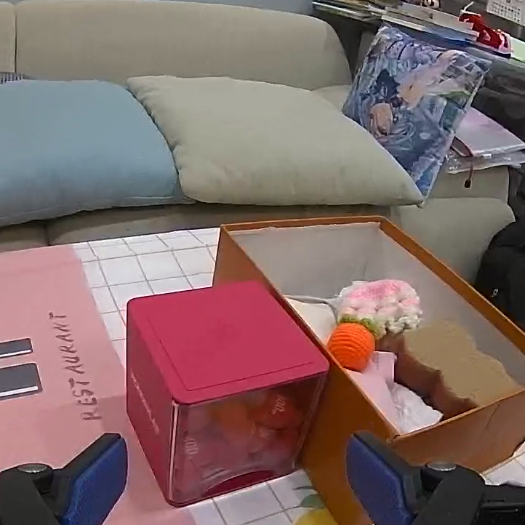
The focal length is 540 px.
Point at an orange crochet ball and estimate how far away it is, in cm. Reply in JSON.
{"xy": [351, 347], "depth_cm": 45.0}
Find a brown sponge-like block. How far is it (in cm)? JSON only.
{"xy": [457, 371], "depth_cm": 43.7}
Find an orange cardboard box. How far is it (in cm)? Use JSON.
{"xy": [438, 447], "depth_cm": 36.8}
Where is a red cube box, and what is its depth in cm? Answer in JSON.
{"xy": [224, 385], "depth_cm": 34.8}
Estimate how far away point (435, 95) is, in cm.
96.0
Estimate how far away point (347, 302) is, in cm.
55.4
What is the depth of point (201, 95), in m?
0.917
